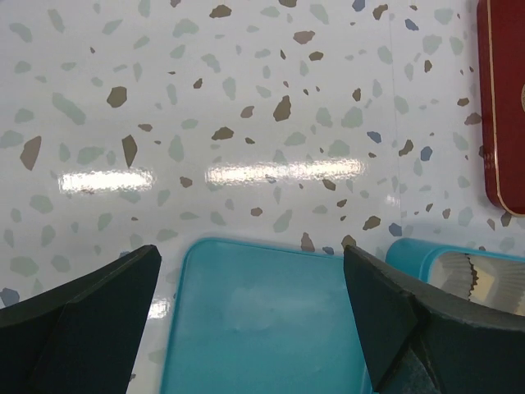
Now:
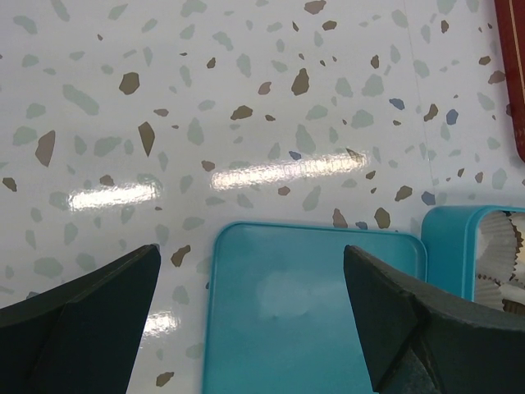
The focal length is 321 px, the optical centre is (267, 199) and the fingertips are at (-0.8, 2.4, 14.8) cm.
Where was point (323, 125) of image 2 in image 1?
[300, 152]
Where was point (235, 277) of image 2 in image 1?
[202, 289]
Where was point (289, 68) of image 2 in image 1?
[273, 94]
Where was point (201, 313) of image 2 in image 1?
[166, 320]
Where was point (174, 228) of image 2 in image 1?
[148, 238]
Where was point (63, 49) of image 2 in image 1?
[56, 59]
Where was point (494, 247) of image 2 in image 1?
[452, 282]
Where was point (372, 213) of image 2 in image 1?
[339, 239]
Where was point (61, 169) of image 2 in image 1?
[44, 174]
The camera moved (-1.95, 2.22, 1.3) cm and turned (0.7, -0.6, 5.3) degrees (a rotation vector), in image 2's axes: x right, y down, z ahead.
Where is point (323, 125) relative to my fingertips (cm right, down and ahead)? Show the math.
Match in image 1: (300, 152)
Lens distortion: small
Without the rotation = (300, 152) rotated by (-0.7, 0.6, -5.3) degrees = (299, 153)
Parallax in y = 153 − 125 = 28 px
Pixels from centre = 153 − 199 = -46 px
Depth = (focal length × move down − pixels from centre × move ahead) / parallax = (321 × 2.22 − (-46) × 1.3) / 28 = (712.62 − (-59.8)) / 28 = 772.42 / 28 = 27.6 cm
Right of the camera = (x − centre x) × depth / focal length = (323 − 267) × 27.6 / 321 = 4.8 cm
Down from the camera = (y − centre y) × depth / focal length = (125 − 199) × 27.6 / 321 = -6.4 cm
Offset = (right, down, depth) − fingertips = (4.8, -6.4, 27.6) − (-0.8, 2.4, 14.8) = (5.6, -8.8, 12.8) cm
Between the fingers? no
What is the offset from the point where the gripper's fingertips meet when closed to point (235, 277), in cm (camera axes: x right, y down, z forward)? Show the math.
Match in image 1: (202, 289)
Lens distortion: small
Without the rotation = (202, 289) rotated by (-0.7, 0.6, -5.3) degrees = (214, 299)
Parallax in y = 299 − 277 = 22 px
Pixels from centre = 299 − 199 = 100 px
Depth = (focal length × move down − pixels from centre × move ahead) / parallax = (321 × 2.22 − 100 × 1.3) / 22 = (712.62 − 130) / 22 = 582.62 / 22 = 26.5 cm
Right of the camera = (x − centre x) × depth / focal length = (235 − 267) × 26.5 / 321 = -2.6 cm
Down from the camera = (y − centre y) × depth / focal length = (277 − 199) × 26.5 / 321 = 6.4 cm
Offset = (right, down, depth) − fingertips = (-2.6, 6.4, 26.5) − (-0.8, 2.4, 14.8) = (-1.8, 4.0, 11.7) cm
Between the fingers? no
